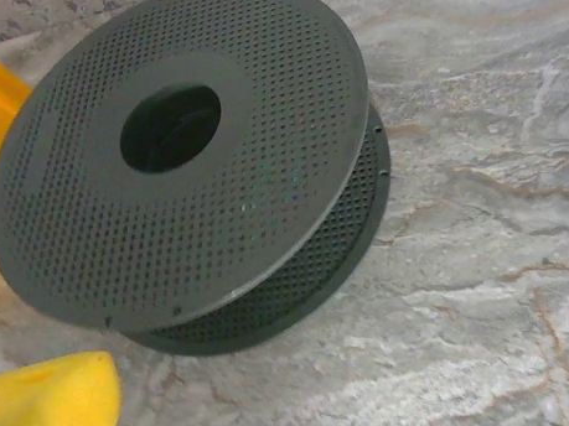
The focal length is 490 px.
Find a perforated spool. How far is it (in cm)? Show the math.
Location: (104, 243)
Edges: (30, 304), (327, 7)
Size in the image = √((327 − 30)² + (304 − 7)²) = 420 px
Actual size ≈ 19.3 cm
Depth = focal length × actual size ÷ size in the image = 490 × 19.3 ÷ 420 = 22.5 cm
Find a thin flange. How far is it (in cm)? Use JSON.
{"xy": [316, 271], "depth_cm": 25.0}
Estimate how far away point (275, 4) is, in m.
0.256
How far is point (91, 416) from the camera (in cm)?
8.6
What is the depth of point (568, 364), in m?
0.206
